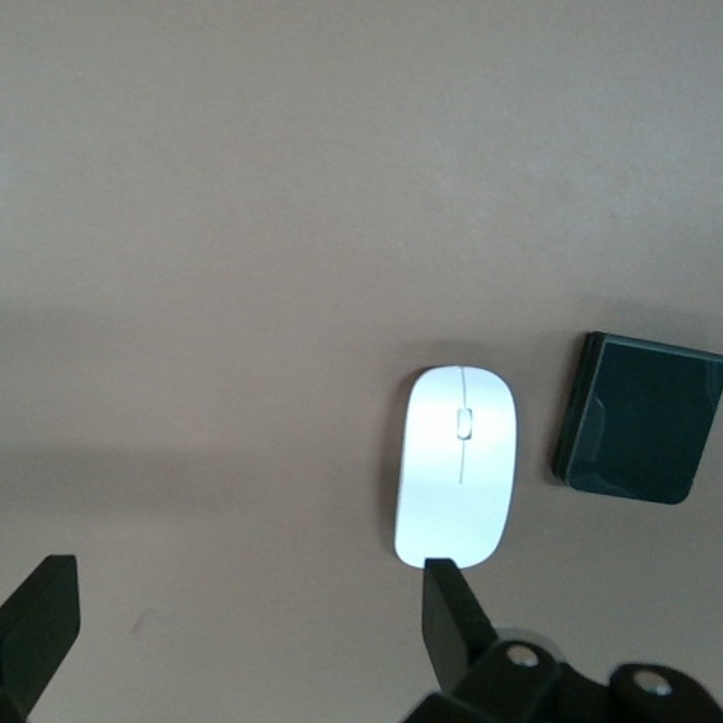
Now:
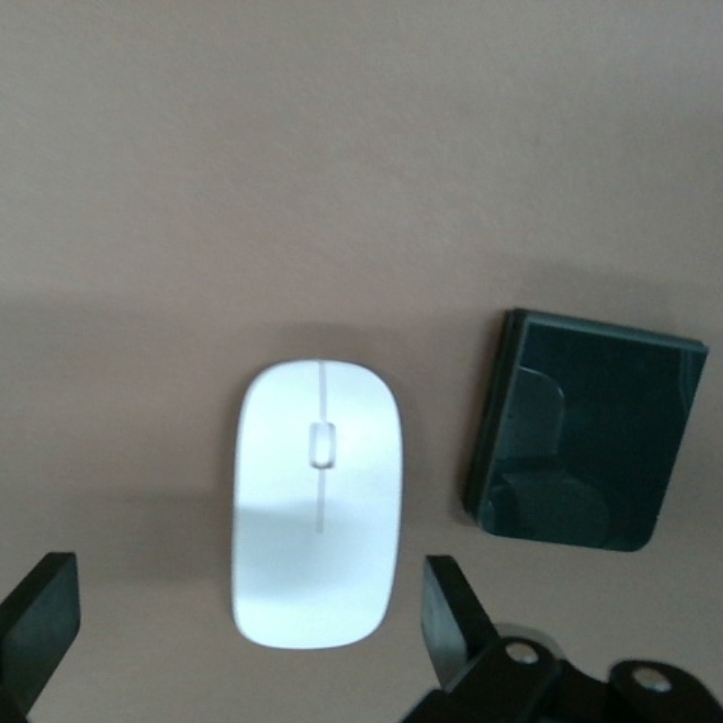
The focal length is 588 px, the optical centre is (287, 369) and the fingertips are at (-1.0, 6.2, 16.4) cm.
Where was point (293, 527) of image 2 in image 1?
[442, 480]
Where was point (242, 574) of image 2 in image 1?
[405, 514]
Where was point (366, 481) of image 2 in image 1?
[494, 450]
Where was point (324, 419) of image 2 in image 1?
[465, 406]
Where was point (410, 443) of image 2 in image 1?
[520, 426]
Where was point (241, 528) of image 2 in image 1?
[405, 481]
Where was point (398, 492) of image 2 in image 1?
[513, 460]
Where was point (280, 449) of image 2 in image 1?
[435, 426]
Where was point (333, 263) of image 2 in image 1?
[468, 299]
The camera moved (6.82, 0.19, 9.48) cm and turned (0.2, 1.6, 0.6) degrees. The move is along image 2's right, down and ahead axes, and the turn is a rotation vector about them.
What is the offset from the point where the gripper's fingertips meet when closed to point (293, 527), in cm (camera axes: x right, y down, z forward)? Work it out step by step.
In image 1: (442, 480)
Lens distortion: small
With the camera's turn undone = (442, 480) rotated by (-0.2, -1.6, -0.6) degrees = (426, 480)
Disparity in x = 426 − 293 = 133 px
Pixels from centre = 426 − 287 = 139 px
Depth = (focal length × move right − pixels from centre × move ahead) ÷ disparity = (588 × 6.82 − 139 × 9.48) ÷ 133 = (4010.16 − 1317.72) ÷ 133 = 2692.44 ÷ 133 = 20.2 cm
Right of the camera = (x − centre x) × depth ÷ focal length = (293 − 287) × 20.2 ÷ 588 = 0.2 cm
Down from the camera = (y − centre y) × depth ÷ focal length = (527 − 369) × 20.2 ÷ 588 = 5.4 cm
Offset = (right, down, depth) − fingertips = (0.2, 5.4, 20.2) − (-1.0, 6.2, 16.4) = (1.2, -0.8, 3.8) cm
Would the fingertips close on that exact spot? no
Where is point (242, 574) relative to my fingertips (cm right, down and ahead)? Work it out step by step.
In image 1: (405, 514)
Lens distortion: small
With the camera's turn undone = (405, 514) rotated by (-0.2, -1.6, -0.6) degrees = (390, 514)
Disparity in x = 390 − 242 = 148 px
Pixels from centre = 390 − 287 = 103 px
Depth = (focal length × move right − pixels from centre × move ahead) ÷ disparity = (588 × 6.82 − 103 × 9.48) ÷ 148 = (4010.16 − 976.44) ÷ 148 = 3033.72 ÷ 148 = 20.5 cm
Right of the camera = (x − centre x) × depth ÷ focal length = (242 − 287) × 20.5 ÷ 588 = -1.6 cm
Down from the camera = (y − centre y) × depth ÷ focal length = (574 − 369) × 20.5 ÷ 588 = 7.1 cm
Offset = (right, down, depth) − fingertips = (-1.6, 7.1, 20.5) − (-1.0, 6.2, 16.4) = (-0.6, 0.9, 4.1) cm
Would the fingertips close on that exact spot? no
